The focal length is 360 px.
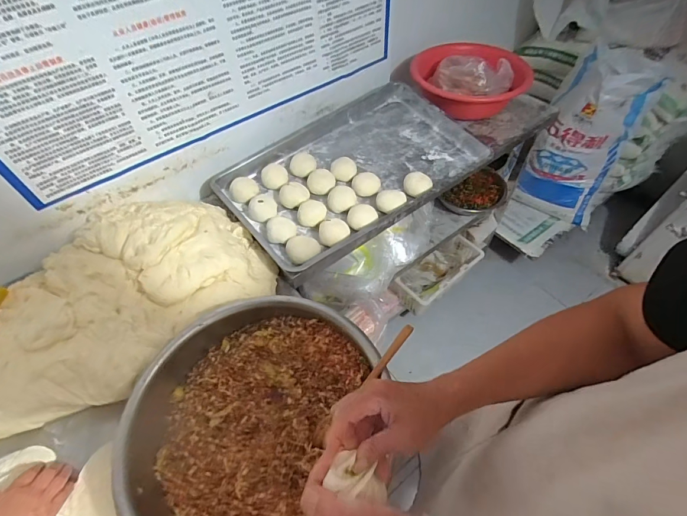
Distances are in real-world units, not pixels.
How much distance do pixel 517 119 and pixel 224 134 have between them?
2.943 ft

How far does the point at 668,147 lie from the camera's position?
65.10 inches

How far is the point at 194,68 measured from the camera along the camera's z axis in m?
0.791

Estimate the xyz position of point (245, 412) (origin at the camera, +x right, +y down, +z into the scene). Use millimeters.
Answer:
(-160, 253, 587)

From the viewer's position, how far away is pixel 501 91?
1.039m

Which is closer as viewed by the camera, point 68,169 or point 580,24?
point 68,169

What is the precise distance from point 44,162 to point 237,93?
0.436 m

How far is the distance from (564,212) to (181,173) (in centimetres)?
162.2

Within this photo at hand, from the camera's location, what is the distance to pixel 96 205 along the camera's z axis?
0.830 m

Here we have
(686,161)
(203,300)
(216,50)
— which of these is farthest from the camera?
(686,161)

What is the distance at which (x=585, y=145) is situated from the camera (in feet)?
4.540

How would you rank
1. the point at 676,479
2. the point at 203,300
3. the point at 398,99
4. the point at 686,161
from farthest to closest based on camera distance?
the point at 686,161, the point at 398,99, the point at 203,300, the point at 676,479

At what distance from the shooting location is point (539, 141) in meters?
1.609

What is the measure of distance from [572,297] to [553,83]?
0.995 metres

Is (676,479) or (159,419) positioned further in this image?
(159,419)

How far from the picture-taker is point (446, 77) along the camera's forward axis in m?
1.066

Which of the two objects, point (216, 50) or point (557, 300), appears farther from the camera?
point (557, 300)

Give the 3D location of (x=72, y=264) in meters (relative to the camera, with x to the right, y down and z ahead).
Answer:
(-0.519, 0.012, 0.686)

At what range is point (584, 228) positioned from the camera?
5.464 ft

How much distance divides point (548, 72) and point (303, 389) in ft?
5.902

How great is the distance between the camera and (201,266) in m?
0.710

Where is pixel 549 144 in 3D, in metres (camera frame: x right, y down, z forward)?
(0.855, -0.472, 1.485)

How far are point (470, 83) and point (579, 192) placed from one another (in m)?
0.907
